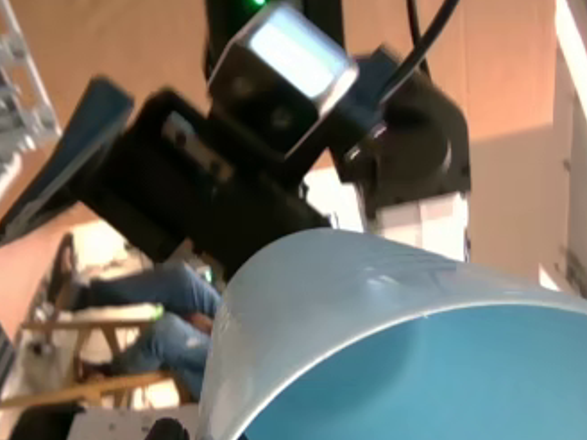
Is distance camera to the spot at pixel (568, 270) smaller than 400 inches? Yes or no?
yes
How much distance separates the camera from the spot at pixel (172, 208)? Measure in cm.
26.3 centimetres
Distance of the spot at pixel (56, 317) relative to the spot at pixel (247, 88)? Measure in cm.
231.9 centimetres
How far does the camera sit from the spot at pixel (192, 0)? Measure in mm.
811 millimetres
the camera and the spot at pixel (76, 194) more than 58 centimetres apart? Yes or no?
no
